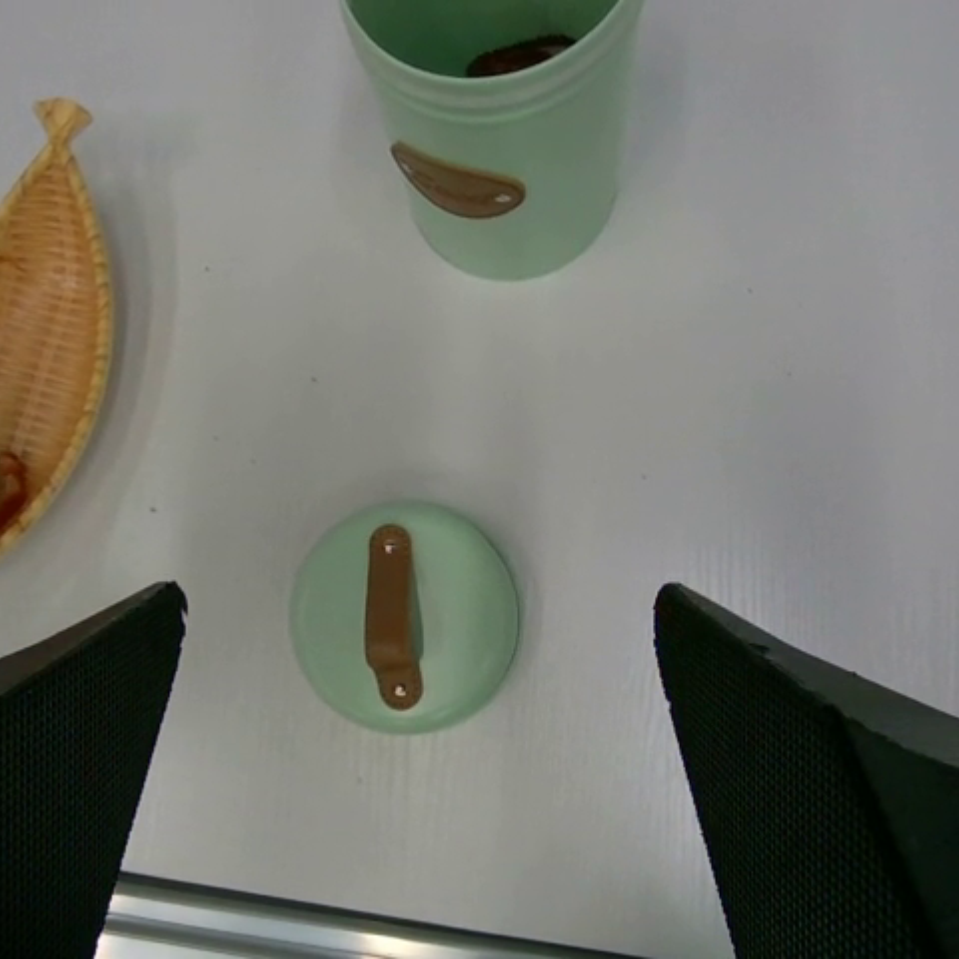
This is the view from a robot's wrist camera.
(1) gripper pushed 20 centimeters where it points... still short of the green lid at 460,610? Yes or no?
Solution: no
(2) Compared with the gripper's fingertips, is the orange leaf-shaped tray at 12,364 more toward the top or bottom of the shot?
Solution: The orange leaf-shaped tray at 12,364 is closer to the top edge than the gripper's fingertips.
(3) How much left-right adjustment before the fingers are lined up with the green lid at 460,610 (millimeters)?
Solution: It comes to 17 millimeters right.
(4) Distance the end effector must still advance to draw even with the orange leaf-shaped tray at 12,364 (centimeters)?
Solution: Roughly 24 centimeters.
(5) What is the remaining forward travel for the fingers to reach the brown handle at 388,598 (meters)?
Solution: It's 0.10 meters.
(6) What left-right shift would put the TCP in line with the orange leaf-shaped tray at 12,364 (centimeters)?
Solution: Should be 22 centimeters left.
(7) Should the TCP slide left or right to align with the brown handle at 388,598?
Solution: The answer is left.
